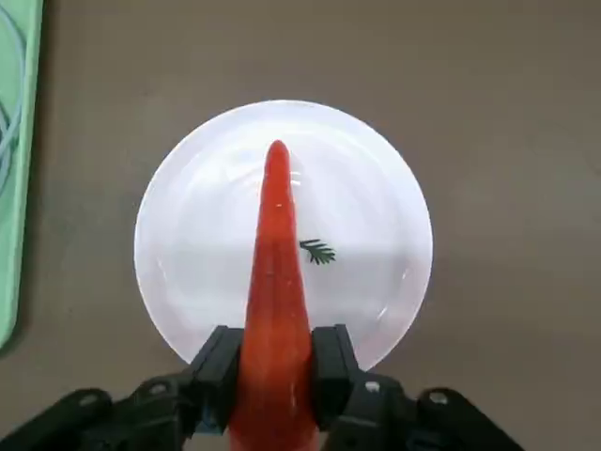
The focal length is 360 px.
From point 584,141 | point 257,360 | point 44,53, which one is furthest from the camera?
point 584,141

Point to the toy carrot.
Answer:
[277,272]

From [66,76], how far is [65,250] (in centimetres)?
11.0

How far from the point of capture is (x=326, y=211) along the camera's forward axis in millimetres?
236

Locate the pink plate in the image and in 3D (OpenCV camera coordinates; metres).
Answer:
(376,207), at (0.047, -0.014, 0.236)

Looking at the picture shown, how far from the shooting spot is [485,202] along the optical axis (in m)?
0.248

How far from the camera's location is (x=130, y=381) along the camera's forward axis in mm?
235

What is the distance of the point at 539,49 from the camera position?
248mm

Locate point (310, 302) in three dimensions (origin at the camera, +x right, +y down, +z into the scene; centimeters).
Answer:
(0.5, 4.8, 23.8)

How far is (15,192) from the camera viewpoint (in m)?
0.219

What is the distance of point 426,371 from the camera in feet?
0.815

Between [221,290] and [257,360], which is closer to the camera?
[257,360]

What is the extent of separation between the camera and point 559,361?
0.255 m

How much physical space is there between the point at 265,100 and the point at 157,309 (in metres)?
0.148

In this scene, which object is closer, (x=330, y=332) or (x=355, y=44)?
(x=330, y=332)

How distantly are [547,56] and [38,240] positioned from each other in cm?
35.9

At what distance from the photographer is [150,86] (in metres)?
0.230

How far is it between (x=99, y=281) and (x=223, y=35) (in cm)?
17.7

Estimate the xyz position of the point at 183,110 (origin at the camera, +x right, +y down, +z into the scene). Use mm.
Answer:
(-77, -76, 232)
